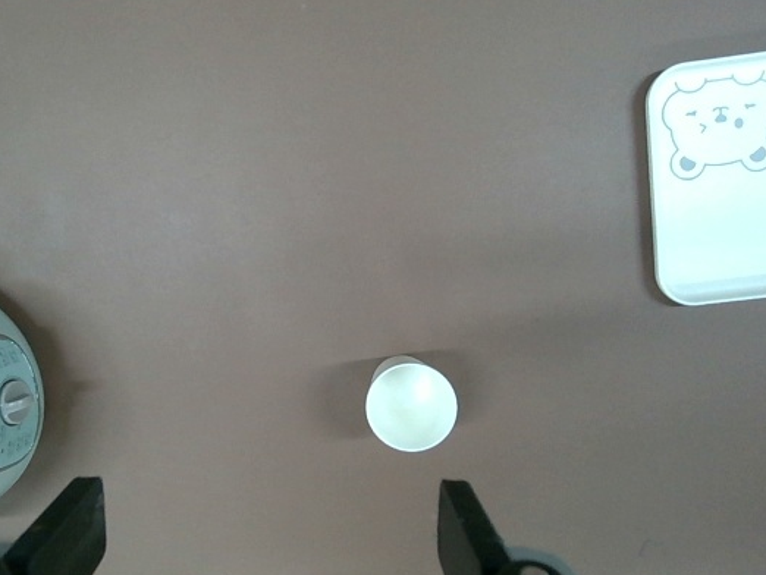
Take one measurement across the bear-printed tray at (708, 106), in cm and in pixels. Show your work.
Real span: about 22.2 cm
Opposite edges: (709, 60), (709, 302)
Apparent span = 302 - 60 = 242 px
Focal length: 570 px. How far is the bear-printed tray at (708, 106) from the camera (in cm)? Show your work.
Depth = focal length * real span / apparent span = 570 * 22.2 / 242 = 52.3 cm
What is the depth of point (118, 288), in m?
0.571
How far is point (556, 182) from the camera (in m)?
0.535
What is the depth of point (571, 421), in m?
0.557
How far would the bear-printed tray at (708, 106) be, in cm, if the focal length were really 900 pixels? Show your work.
Depth = focal length * real span / apparent span = 900 * 22.2 / 242 = 82.6 cm
